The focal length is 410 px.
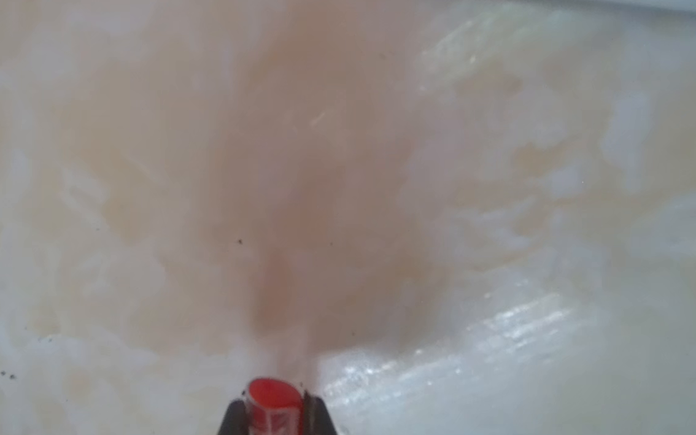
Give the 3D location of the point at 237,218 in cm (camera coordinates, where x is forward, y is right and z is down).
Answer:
(10.2, -2.9, 0.0)

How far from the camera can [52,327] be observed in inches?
4.62

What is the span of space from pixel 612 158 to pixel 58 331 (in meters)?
0.152

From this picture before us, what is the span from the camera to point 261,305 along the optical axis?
0.359ft

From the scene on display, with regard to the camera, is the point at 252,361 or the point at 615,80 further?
the point at 252,361

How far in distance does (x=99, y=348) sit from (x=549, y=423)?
12.4 centimetres

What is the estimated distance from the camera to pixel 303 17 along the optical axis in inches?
3.44

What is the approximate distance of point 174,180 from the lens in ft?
0.330

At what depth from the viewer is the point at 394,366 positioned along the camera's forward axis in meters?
0.112

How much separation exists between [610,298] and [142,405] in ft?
0.419

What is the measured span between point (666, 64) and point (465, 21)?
3.7 centimetres

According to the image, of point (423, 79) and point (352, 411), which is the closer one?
point (423, 79)

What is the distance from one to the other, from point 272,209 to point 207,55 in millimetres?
38

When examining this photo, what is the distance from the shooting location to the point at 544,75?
0.089m

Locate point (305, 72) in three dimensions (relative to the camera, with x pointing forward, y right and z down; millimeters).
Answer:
(91, -10, -31)

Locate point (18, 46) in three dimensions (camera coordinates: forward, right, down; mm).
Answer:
(92, -87, -42)

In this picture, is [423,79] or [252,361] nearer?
[423,79]

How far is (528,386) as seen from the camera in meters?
0.110

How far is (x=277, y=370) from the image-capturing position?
11.5 centimetres

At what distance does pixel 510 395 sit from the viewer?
0.366 ft
